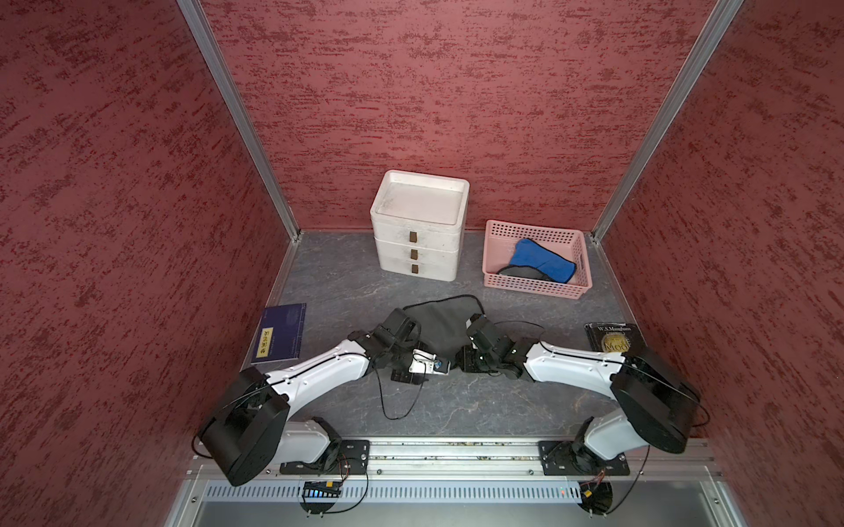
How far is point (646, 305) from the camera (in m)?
1.001
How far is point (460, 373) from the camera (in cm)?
88.6
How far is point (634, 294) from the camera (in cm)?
106.5
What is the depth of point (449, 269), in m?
1.051
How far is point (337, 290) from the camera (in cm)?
106.3
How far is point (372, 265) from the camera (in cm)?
112.7
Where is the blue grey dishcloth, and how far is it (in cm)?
(530, 259), 114.1 cm
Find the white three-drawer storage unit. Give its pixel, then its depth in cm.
(419, 218), 92.7 cm
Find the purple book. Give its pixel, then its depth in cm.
(281, 338), 93.8 cm
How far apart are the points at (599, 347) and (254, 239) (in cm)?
110.0
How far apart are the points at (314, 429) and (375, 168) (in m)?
0.770
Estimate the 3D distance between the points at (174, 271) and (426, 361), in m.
0.583
